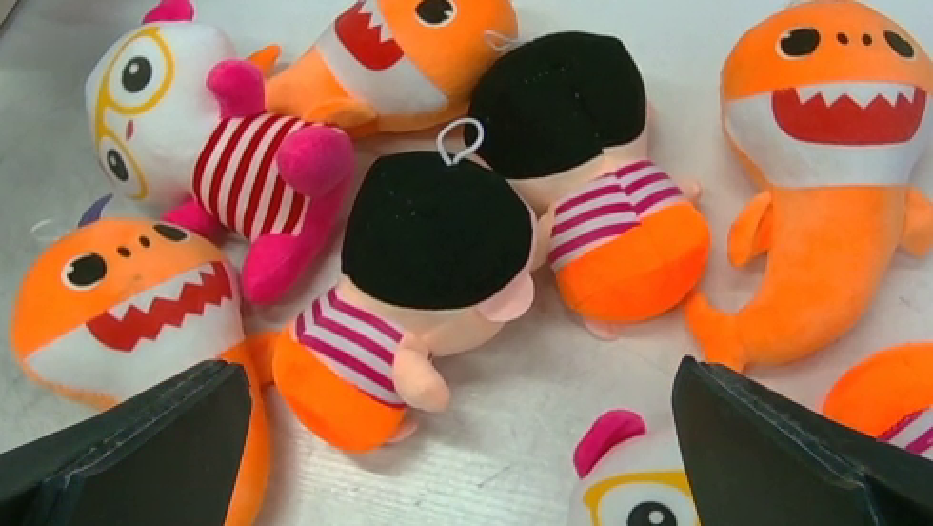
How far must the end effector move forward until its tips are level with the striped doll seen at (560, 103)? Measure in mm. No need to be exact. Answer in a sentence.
The forward distance from the fingertips along the approach axis to the striped doll seen at (560, 103) is 254 mm.
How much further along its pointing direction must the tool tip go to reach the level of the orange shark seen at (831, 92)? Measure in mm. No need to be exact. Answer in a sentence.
The forward distance from the fingertips along the approach axis to the orange shark seen at (831, 92) is 240 mm.
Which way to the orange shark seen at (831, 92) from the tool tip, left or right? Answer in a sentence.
To reach the orange shark seen at (831, 92), the hand has to go right.
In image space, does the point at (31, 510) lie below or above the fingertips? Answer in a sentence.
In the shot, the point at (31, 510) is below the fingertips.
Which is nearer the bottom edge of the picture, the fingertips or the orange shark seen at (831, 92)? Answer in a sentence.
The fingertips are closer to the bottom edge than the orange shark seen at (831, 92).
